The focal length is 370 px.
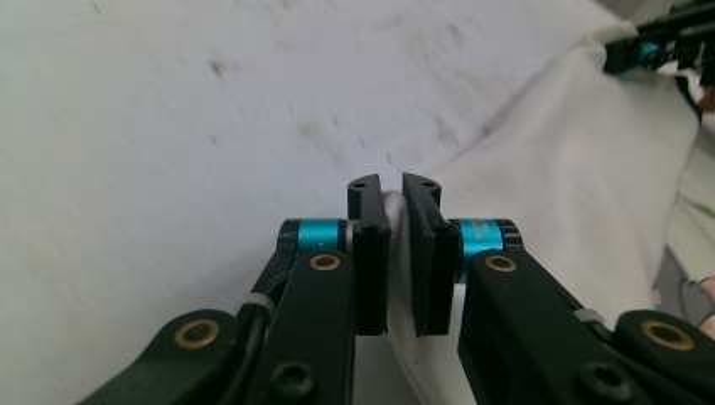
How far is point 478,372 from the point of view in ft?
0.237

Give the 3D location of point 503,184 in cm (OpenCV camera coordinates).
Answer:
(7.1, -0.9, 17.9)

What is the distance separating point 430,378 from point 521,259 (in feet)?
0.147

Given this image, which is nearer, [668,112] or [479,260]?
[479,260]

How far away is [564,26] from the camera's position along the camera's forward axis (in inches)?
14.08

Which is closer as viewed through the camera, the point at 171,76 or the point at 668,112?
the point at 171,76

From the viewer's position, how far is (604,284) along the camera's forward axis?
17.0cm

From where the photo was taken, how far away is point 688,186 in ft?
0.825

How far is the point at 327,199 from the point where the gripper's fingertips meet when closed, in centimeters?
4.0

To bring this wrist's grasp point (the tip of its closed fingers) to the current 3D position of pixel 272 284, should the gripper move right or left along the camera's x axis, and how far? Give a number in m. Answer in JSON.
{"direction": "left", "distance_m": 0.028}

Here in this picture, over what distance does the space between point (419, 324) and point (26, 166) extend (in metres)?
0.128

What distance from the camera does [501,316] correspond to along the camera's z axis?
0.059 m

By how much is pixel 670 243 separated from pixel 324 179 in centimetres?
20.3

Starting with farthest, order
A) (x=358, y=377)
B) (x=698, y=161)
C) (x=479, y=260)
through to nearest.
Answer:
(x=698, y=161) > (x=358, y=377) > (x=479, y=260)

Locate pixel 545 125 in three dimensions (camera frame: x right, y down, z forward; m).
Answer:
(0.112, -0.046, 0.217)

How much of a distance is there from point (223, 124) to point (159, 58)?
0.044 meters

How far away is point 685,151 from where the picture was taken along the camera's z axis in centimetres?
26.9

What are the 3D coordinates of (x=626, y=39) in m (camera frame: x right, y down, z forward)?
(0.206, -0.125, 0.278)

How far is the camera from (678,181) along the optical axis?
0.243 meters

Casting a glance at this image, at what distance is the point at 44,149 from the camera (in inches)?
4.66

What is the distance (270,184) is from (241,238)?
2.5 centimetres

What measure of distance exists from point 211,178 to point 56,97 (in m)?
0.062

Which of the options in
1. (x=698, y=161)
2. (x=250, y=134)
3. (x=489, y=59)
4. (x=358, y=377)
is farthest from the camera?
(x=698, y=161)

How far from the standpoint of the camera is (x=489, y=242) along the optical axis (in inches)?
3.36

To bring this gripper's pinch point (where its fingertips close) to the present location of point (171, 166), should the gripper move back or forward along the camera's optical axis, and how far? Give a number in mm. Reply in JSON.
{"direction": "forward", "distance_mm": 19}

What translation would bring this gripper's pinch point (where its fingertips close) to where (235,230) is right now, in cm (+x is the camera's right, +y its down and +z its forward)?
(-5.2, 0.8, 1.4)
